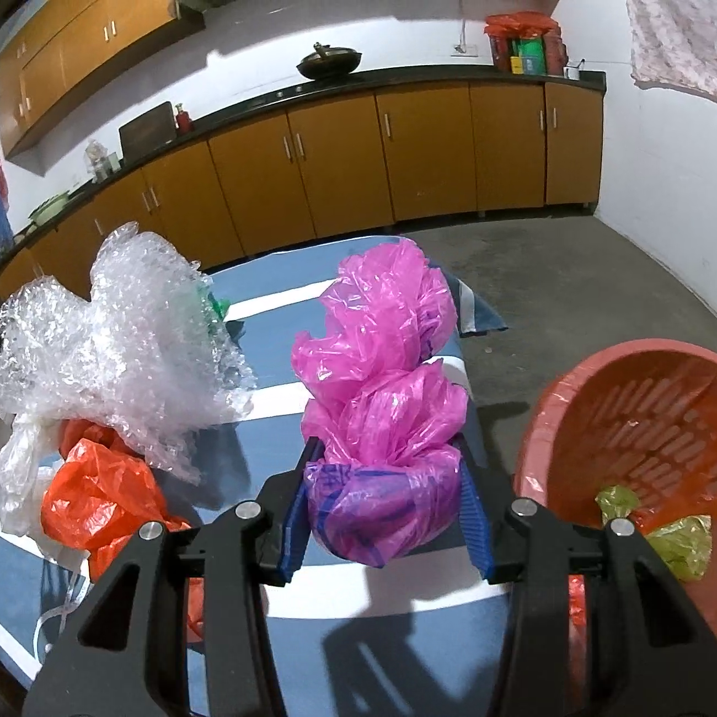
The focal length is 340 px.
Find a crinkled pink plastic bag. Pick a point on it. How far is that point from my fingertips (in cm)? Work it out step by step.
Where the fingertips would meet: at (390, 452), depth ≈ 12.9 cm
Crinkled pink plastic bag: at (386, 414), depth ≈ 10.4 cm
Forward = object depth - fingertip depth = 10.4 - 12.9 = -2.5 cm
Right of the fingertips ≈ -0.2 cm
Down from the fingertips ≈ -1.9 cm
Straight-line distance = √(forward² + right² + down²) = √((-2.5)² + (-0.2)² + (-1.9)²) = 3.1 cm
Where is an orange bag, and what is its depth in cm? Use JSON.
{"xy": [122, 494], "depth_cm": 10.4}
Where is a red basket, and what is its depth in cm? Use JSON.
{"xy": [664, 419], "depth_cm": 23.4}
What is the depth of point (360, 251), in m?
0.37
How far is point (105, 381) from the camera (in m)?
0.13
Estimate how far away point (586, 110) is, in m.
1.12
